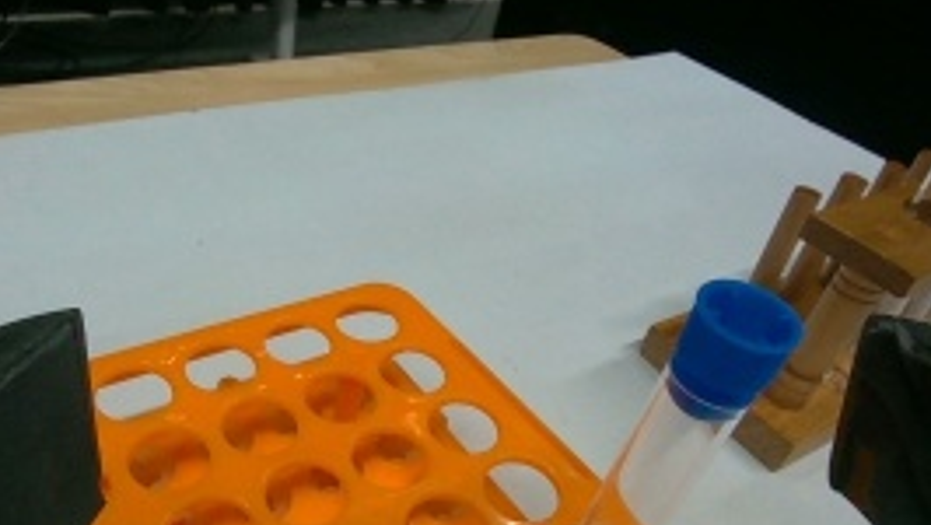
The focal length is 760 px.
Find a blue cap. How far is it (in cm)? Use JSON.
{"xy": [743, 327], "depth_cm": 11.6}
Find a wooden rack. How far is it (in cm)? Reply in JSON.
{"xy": [862, 250], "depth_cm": 22.0}
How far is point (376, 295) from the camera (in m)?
0.228
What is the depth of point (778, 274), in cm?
29.0
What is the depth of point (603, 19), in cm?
133.0
